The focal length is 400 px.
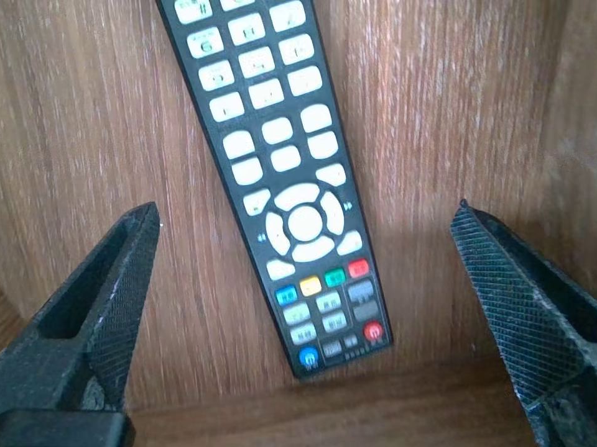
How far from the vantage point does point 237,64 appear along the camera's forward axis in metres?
0.134

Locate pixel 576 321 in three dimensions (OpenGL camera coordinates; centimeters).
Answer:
(5.2, -1.8, -7.8)

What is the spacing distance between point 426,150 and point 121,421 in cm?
16.1

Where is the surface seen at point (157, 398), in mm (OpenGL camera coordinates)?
(-67, -84, -185)

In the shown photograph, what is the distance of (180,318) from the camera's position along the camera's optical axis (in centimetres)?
17.7

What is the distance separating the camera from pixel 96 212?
156 mm

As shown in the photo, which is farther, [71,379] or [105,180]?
[105,180]

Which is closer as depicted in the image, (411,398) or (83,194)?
(83,194)

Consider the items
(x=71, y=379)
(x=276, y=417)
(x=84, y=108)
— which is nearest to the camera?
(x=71, y=379)

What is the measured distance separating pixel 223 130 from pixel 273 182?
26 mm

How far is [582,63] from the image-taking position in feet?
0.284

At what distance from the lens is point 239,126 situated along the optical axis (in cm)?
14.0

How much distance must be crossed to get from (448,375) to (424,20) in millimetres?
164

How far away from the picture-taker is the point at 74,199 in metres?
0.153

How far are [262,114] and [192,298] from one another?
0.286ft

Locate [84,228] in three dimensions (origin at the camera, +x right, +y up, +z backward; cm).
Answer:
(-8.8, -0.2, -15.7)

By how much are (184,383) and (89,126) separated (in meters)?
0.123

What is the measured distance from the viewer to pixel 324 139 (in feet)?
0.488

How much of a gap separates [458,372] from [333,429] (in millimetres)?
74

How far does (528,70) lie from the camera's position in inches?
7.11

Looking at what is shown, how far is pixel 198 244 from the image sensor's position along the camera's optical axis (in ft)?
0.557

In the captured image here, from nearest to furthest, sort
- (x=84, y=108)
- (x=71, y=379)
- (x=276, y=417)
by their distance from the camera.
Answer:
(x=71, y=379)
(x=84, y=108)
(x=276, y=417)
